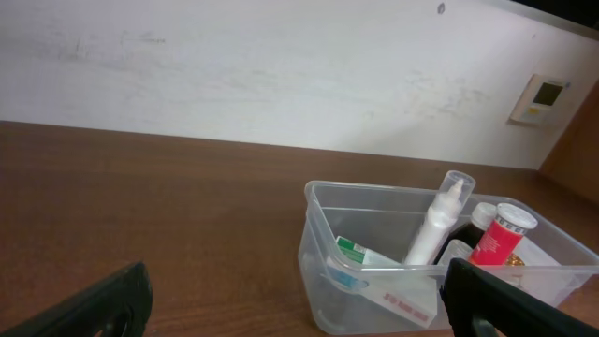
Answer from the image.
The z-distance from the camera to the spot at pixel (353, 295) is 25.6cm.
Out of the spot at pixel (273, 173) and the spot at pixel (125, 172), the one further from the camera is the spot at pixel (273, 173).
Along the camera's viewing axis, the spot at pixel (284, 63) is 58.3cm out.
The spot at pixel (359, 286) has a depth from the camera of 25.0cm.
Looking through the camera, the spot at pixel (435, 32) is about 64.4cm away.
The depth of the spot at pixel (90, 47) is 48.1cm.
